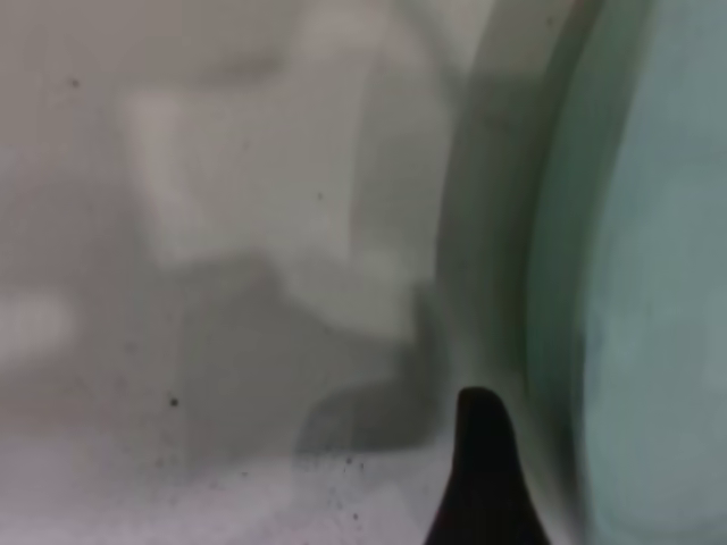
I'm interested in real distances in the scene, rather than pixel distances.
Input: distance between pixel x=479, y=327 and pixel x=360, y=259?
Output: Approximately 32 mm
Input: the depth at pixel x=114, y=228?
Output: Approximately 93 mm
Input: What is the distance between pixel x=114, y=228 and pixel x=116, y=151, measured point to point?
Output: Approximately 10 mm
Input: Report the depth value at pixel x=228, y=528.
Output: Approximately 112 mm
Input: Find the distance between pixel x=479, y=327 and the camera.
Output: Approximately 134 mm
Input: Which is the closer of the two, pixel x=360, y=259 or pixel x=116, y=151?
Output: Pixel x=116, y=151
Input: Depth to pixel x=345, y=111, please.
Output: Approximately 108 mm
